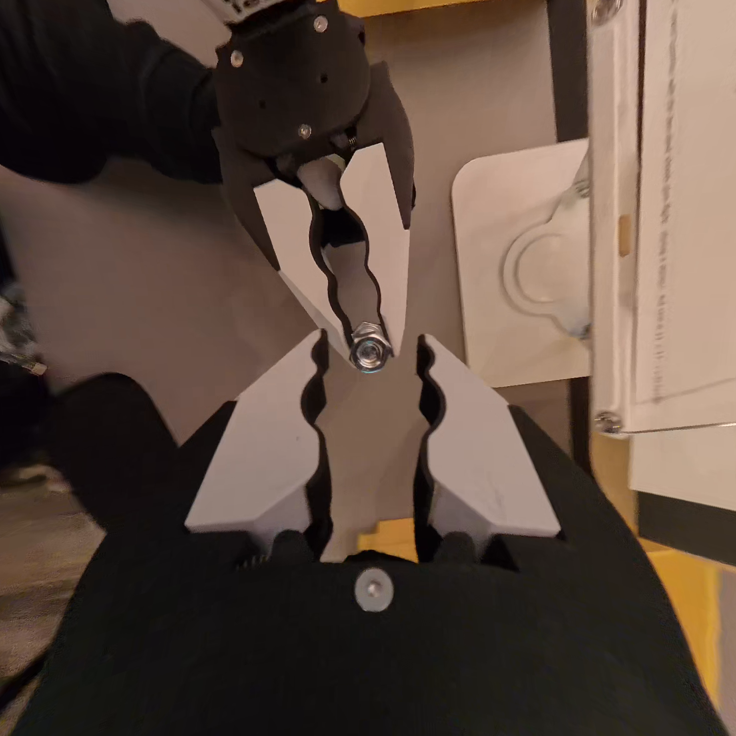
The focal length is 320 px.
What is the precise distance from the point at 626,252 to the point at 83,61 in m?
0.365

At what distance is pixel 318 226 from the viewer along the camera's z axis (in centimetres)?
16.8

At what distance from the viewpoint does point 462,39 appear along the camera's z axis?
11.76 inches

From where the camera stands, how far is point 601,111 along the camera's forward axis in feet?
0.480

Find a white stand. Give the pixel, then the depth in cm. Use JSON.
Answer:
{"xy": [521, 275], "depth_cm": 31.7}

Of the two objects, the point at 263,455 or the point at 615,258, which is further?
the point at 615,258

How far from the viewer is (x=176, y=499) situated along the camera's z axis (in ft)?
0.220

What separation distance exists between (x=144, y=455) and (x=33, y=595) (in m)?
1.664

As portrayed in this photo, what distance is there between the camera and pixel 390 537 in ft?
1.158

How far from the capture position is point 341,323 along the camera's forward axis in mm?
167

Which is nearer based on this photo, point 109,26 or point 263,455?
point 263,455

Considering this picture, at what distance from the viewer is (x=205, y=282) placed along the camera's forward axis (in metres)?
0.348

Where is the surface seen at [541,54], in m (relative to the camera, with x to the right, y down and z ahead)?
(0.161, -0.290, 0.296)

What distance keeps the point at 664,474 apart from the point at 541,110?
1.081 feet

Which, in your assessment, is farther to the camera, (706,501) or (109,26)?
(109,26)

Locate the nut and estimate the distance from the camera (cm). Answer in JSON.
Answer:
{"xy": [369, 353], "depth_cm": 16.6}

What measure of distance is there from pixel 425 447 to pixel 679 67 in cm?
19.9

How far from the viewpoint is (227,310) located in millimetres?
351

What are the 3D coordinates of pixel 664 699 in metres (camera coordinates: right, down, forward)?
(0.039, 0.044, 0.042)
